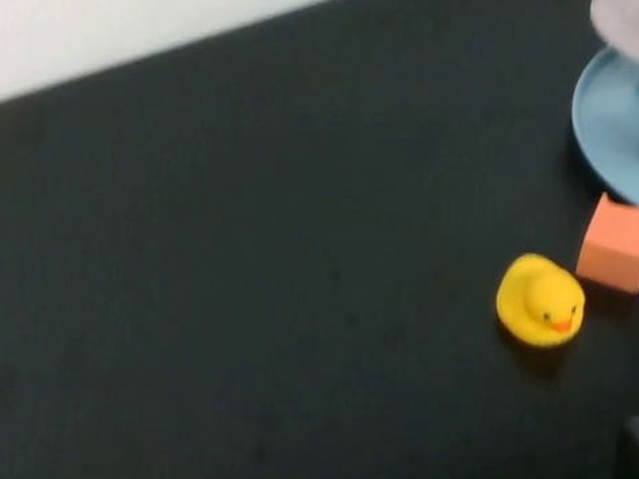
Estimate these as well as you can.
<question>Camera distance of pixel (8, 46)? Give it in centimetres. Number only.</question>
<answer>60.0</answer>
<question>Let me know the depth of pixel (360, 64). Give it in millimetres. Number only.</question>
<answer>624</answer>
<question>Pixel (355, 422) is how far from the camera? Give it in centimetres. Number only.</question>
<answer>43.6</answer>
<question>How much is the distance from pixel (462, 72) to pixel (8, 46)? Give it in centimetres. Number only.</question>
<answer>32.3</answer>
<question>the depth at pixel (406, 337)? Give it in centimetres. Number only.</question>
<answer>46.7</answer>
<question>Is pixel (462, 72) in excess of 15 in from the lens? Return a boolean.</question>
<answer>true</answer>
